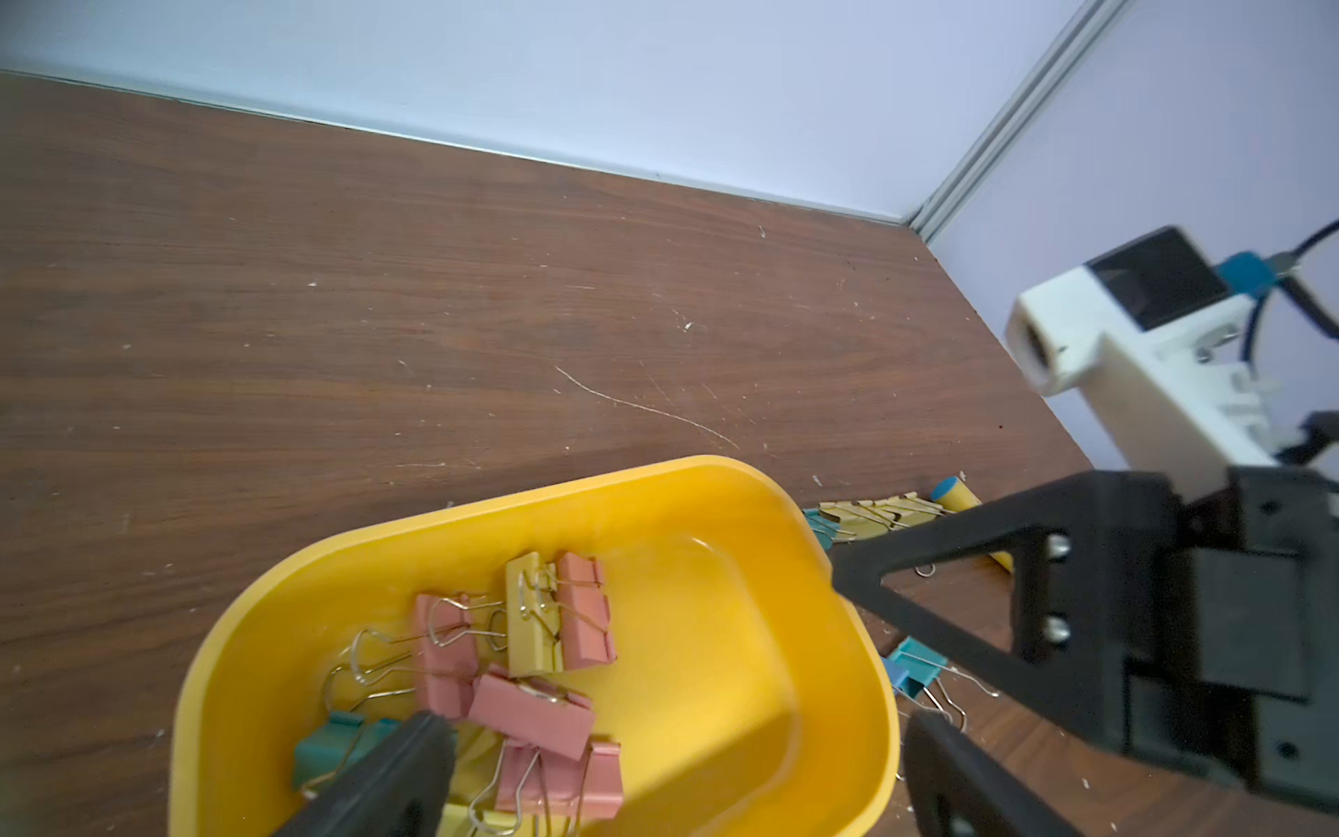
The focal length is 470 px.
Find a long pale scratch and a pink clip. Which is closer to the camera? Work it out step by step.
Long pale scratch: at (555, 367), depth ≈ 32.6 cm
Pink clip: at (537, 713), depth ≈ 19.8 cm
Comparison: 19.8 < 32.6
Answer: pink clip
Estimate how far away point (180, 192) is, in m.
0.294
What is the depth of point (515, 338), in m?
0.327
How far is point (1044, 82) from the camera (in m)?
0.526
